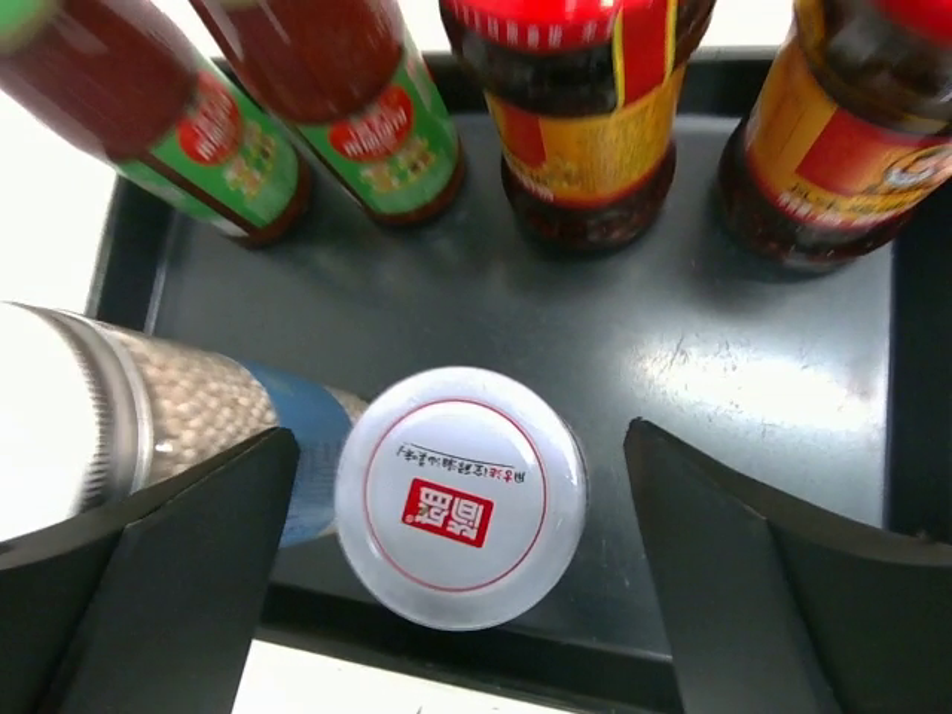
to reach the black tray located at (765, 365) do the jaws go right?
yep

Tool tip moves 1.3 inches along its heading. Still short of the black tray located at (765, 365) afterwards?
yep

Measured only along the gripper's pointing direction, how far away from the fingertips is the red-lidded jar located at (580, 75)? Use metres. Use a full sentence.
Projected onto the approach axis, the distance from the fingertips to the red-lidded jar located at (580, 75) comes to 0.047 metres.

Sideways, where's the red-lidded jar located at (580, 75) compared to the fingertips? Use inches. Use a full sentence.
The horizontal offset in the image from the tool tip to the red-lidded jar located at (580, 75) is 1.1 inches to the right.

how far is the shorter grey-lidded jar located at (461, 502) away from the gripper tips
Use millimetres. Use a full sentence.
Right now, the shorter grey-lidded jar located at (461, 502) is 18 millimetres from the gripper tips.

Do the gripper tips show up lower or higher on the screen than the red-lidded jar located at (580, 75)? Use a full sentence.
In the frame, the gripper tips appear lower than the red-lidded jar located at (580, 75).

